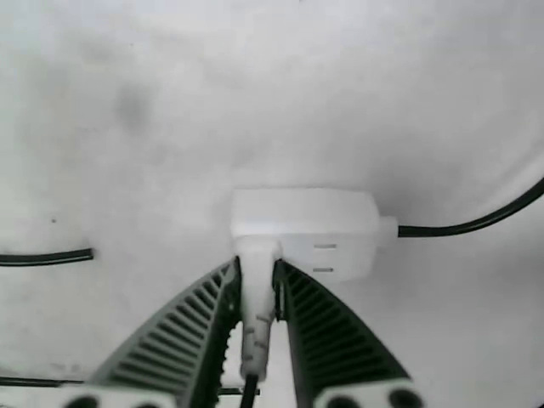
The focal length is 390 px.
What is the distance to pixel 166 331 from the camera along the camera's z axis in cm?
9.2

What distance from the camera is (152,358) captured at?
0.085m

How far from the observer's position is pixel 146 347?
88 millimetres
